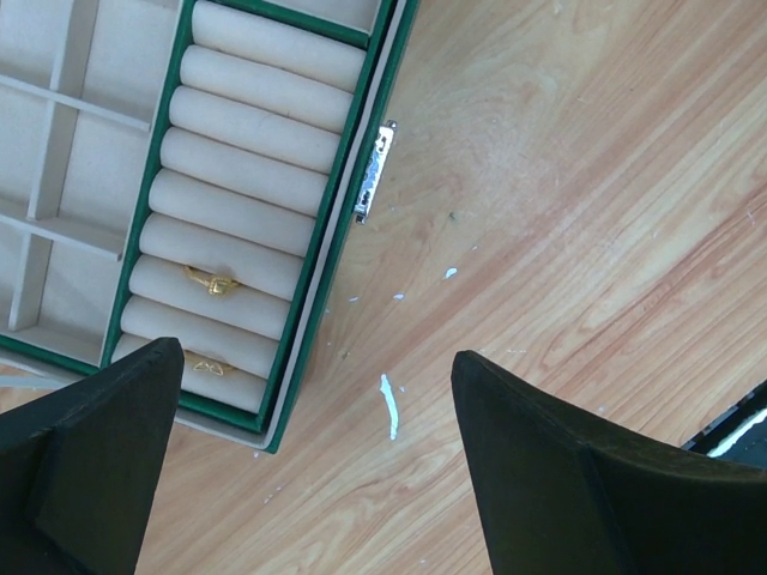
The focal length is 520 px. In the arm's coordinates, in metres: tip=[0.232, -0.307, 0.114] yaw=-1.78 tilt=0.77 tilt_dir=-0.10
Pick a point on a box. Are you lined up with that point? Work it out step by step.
Box: pixel (24, 114)
Spot straight below the gripper: (341, 308)
Error right in the image ≈ -0.124 m
Error up in the image ≈ 0.081 m
Image right, in the arm's axes = (cos(yaw), sin(yaw)) = (cos(-1.78), sin(-1.78)) = (-0.208, -0.978)
Image up, in the arm's axes = (-sin(yaw), cos(yaw)) = (0.978, -0.208)
Move = error right × image right + error up × image up = -0.124 × (-0.208, -0.978) + 0.081 × (0.978, -0.208) = (0.105, 0.104) m
New position = tip + move = (0.232, -0.307) + (0.105, 0.104) = (0.337, -0.203) m
Distance to move = √(0.105² + 0.104²) = 0.148 m
Lined up (within 0.02 m)? 0.148 ≥ 0.02, so no
